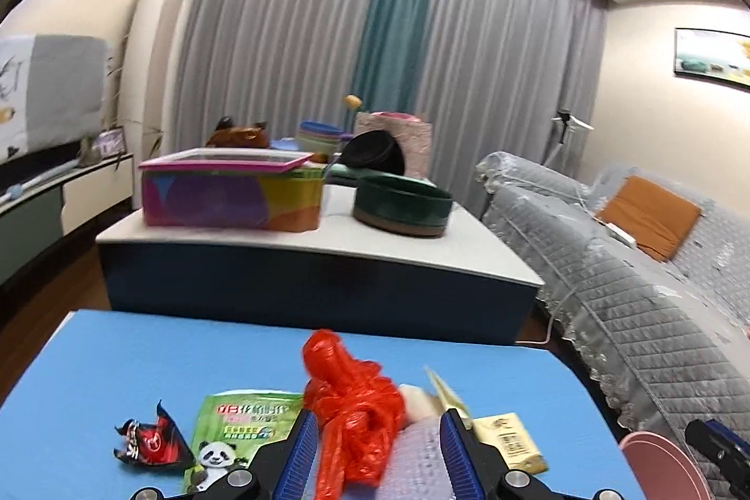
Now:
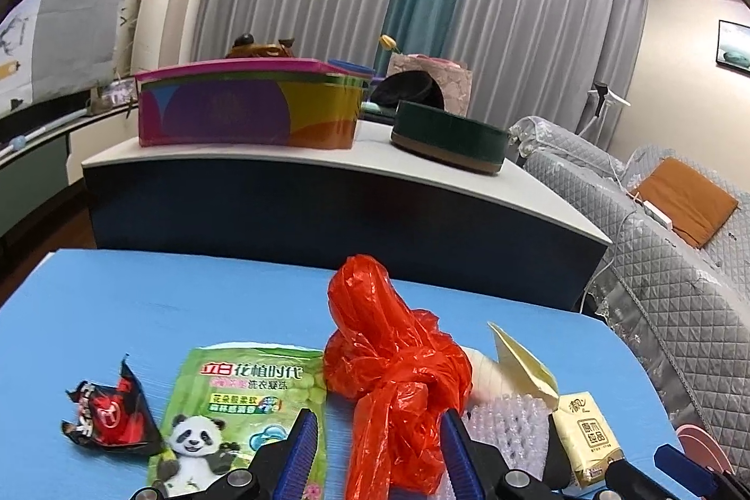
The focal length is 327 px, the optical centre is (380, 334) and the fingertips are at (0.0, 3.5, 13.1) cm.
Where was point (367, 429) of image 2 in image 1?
[328, 441]
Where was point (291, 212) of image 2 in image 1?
[272, 285]
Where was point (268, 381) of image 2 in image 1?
[265, 416]
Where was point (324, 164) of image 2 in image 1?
[295, 248]
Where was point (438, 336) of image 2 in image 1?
[379, 380]
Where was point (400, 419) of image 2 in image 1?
[349, 434]
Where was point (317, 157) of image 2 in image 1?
[289, 242]
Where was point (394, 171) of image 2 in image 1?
[350, 250]
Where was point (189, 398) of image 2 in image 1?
[209, 430]
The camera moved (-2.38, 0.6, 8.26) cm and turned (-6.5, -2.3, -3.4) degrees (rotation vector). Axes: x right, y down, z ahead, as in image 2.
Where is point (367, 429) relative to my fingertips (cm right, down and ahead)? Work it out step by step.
Match in image 1: (328, 441)
Lens distortion: too large to triangulate
Depth ≈ 13.0 cm
Right of the camera = (x - centre x) · depth / focal length = (367 - 380) · 13.0 / 327 = -0.5 cm
Down from the camera = (y - centre y) · depth / focal length = (429 - 334) · 13.0 / 327 = 3.8 cm
From the fingertips = (right, down, depth) - fingertips = (-0.5, 3.8, 13.0) - (0.0, 3.5, 13.1) = (-0.5, 0.3, -0.1) cm
Between the fingers? yes
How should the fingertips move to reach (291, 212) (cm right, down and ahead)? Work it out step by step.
Match in image 1: (272, 285)
Lens distortion: too large to triangulate
Depth ≈ 26.6 cm
Right of the camera ≈ -7.8 cm
Down from the camera ≈ -10.7 cm
From the fingertips = (right, down, depth) - fingertips = (-7.8, -10.7, 26.6) - (0.0, 3.5, 13.1) = (-7.8, -14.2, 13.5) cm
Between the fingers? no
